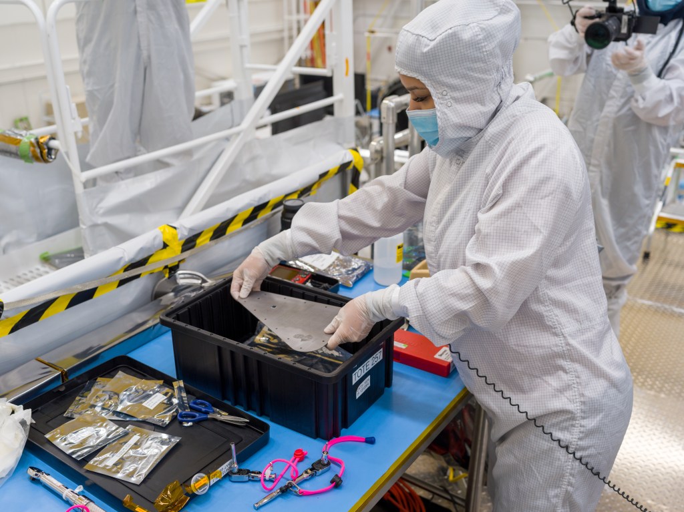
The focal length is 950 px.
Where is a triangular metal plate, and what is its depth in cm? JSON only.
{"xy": [292, 318], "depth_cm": 212.9}
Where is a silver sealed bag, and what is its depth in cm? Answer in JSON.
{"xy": [133, 454], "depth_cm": 193.1}
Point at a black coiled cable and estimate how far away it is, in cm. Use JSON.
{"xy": [550, 432], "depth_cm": 198.6}
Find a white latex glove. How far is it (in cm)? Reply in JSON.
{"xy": [363, 316], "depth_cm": 199.2}
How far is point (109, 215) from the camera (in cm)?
255.6
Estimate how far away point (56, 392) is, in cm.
211.0
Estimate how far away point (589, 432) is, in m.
1.99
